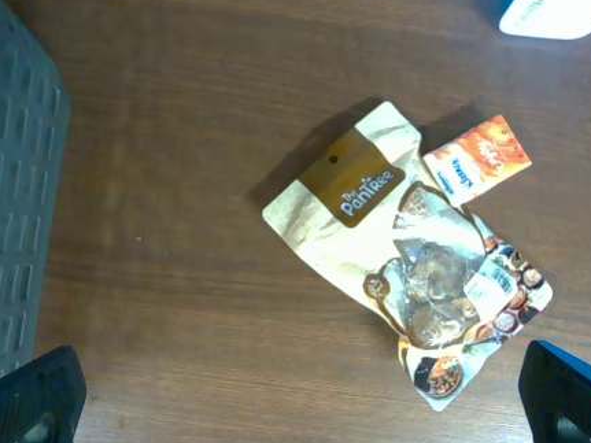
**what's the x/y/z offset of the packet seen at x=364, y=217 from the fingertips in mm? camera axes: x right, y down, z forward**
49, -28, 269

